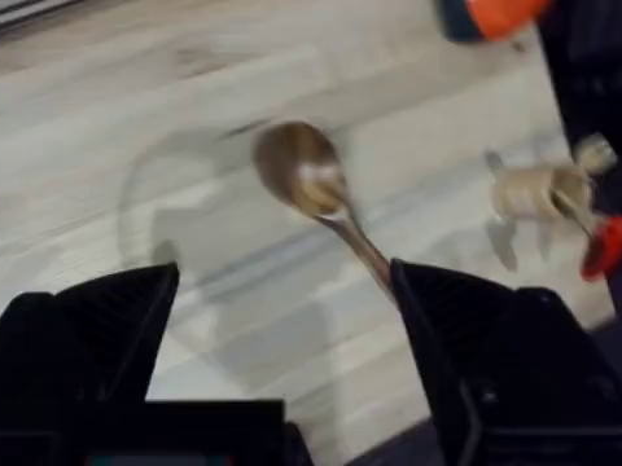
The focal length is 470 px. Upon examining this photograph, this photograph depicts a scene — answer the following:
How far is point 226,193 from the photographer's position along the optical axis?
428mm

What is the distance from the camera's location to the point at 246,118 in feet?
1.416

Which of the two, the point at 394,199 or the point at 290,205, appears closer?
the point at 290,205

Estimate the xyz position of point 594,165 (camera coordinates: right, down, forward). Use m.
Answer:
(0.250, -0.061, 0.438)

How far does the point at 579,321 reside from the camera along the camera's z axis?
56.3 cm

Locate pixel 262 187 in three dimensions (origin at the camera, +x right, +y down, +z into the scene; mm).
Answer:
(-46, -43, 439)

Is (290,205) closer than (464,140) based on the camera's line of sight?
Yes

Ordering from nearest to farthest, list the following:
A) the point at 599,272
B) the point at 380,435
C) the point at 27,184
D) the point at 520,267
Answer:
the point at 27,184
the point at 599,272
the point at 380,435
the point at 520,267

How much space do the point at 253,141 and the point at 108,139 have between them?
127mm

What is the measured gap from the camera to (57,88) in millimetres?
378

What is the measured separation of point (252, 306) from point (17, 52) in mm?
292

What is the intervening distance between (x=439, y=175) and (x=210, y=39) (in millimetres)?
264

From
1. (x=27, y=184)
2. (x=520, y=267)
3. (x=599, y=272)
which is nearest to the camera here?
(x=27, y=184)

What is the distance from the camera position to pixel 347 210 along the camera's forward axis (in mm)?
457

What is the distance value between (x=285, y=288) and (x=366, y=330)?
0.096 m

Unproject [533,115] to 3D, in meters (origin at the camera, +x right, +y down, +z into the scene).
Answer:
(0.243, -0.129, 0.537)

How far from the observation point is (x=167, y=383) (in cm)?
41.9

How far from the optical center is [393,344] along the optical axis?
0.494 metres

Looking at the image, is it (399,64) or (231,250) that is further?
(399,64)

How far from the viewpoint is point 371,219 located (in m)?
0.478

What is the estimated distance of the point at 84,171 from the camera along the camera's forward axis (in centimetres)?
38.8

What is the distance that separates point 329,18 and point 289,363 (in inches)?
13.12

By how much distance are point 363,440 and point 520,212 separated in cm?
28.6
